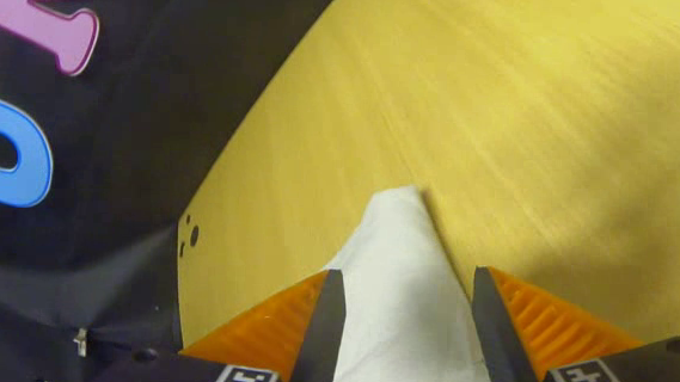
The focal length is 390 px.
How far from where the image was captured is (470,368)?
0.679 feet

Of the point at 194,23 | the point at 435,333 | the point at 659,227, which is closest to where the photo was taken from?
the point at 659,227

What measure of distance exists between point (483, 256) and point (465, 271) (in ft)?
0.064

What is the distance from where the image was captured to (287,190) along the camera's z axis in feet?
1.662

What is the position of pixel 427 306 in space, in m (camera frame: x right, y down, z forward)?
(0.054, 0.090, 0.243)

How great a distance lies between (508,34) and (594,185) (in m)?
0.172

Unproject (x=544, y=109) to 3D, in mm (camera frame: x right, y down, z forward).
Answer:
(141, -60, 231)

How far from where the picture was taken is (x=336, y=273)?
0.159 m

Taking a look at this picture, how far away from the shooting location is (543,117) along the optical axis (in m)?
0.231

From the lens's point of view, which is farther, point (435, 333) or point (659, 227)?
point (435, 333)

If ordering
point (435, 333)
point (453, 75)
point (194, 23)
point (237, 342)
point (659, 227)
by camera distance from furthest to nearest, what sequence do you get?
point (194, 23), point (453, 75), point (435, 333), point (659, 227), point (237, 342)

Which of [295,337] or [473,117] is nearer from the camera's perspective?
[295,337]

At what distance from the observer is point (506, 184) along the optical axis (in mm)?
246

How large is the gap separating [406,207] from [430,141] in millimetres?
73

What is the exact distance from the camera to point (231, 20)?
20.88 inches

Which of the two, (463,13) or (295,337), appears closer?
(295,337)

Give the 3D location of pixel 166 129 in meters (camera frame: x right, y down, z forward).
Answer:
(-0.326, -0.112, 0.656)

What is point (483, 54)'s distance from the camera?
29.2 centimetres

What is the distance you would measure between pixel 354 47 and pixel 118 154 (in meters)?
0.499

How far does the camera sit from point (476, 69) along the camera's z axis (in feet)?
0.969

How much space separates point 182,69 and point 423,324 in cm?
55.7

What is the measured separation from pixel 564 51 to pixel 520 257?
169mm

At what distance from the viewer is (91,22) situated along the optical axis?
0.424 metres
